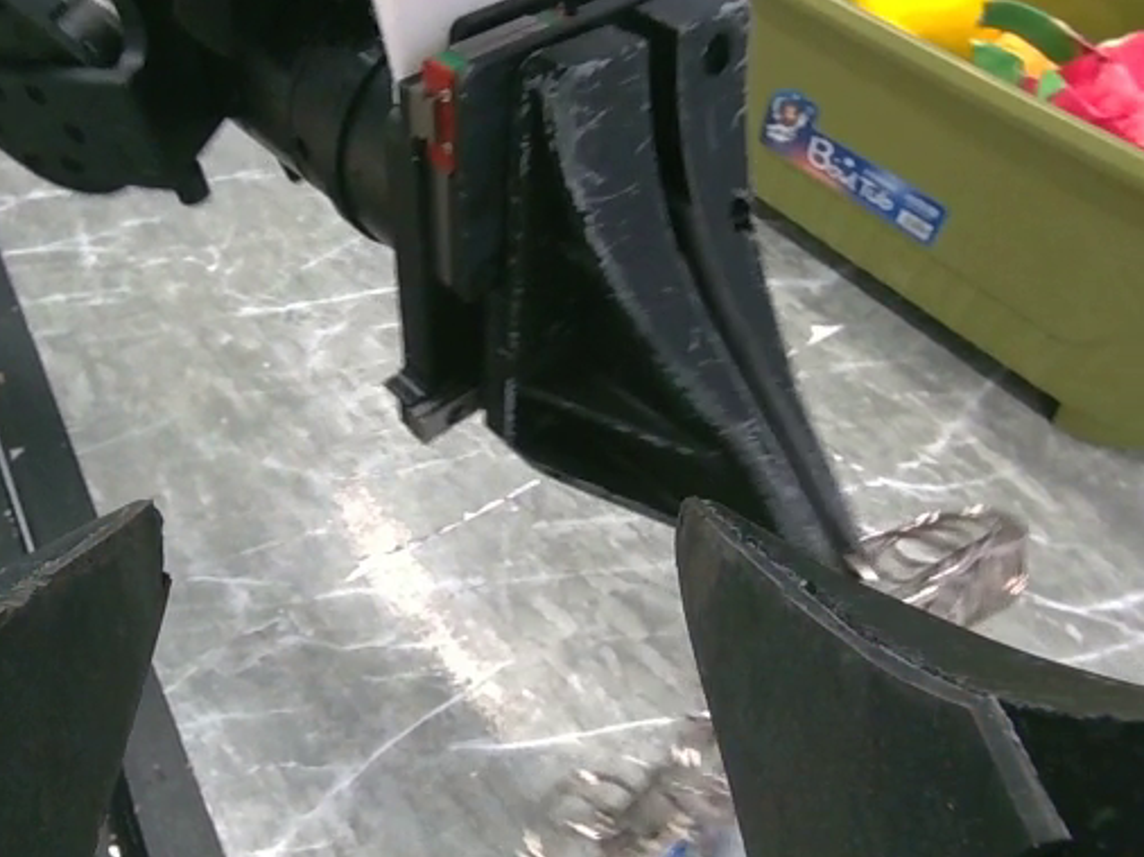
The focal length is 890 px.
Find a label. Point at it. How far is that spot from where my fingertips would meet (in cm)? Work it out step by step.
Where the fingertips would meet: at (416, 520), depth ≈ 14.9 cm
Label: at (790, 132), depth ≈ 51.3 cm
Ahead = object depth - fingertip depth = 51.3 - 14.9 = 36.4 cm
Right of the fingertips ≈ 20.3 cm
Down from the fingertips ≈ -17.9 cm
Total distance = √(ahead² + right² + down²) = √(36.4² + 20.3² + (-17.9)²) = 45.4 cm
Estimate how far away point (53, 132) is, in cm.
24.6
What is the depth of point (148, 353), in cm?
53.6
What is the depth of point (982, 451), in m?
0.478
